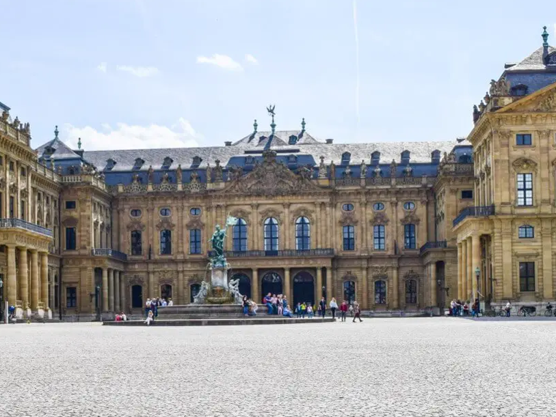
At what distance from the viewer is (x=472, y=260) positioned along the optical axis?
6739 centimetres

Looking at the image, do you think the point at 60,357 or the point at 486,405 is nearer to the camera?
the point at 486,405

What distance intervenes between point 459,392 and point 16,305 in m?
54.7

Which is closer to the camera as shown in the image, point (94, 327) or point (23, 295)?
point (94, 327)

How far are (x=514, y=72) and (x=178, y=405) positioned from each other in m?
53.9

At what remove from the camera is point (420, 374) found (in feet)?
62.8

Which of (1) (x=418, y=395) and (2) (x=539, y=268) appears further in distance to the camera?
(2) (x=539, y=268)

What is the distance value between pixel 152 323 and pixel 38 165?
101ft

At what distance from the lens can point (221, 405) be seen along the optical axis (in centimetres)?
1502

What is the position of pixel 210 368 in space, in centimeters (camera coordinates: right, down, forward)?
(-133, 313, 2096)

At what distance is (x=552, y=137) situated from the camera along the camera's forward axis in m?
64.5

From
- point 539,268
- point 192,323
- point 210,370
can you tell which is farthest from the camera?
point 539,268

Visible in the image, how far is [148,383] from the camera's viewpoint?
59.0 ft

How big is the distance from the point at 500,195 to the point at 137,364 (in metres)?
45.4

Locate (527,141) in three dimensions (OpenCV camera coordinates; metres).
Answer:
(15.05, -4.06, 64.69)

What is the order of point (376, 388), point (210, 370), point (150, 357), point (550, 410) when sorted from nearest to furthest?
point (550, 410), point (376, 388), point (210, 370), point (150, 357)

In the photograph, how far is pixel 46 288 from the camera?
73741 mm

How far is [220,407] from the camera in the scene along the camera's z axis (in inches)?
583

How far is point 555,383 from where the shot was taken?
56.9 feet

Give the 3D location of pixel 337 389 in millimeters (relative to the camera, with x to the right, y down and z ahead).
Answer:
(928, 2832, 16693)

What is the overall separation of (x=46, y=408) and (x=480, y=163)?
2344 inches

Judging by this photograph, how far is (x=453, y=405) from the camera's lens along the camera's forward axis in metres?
14.7

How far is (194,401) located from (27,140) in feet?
196
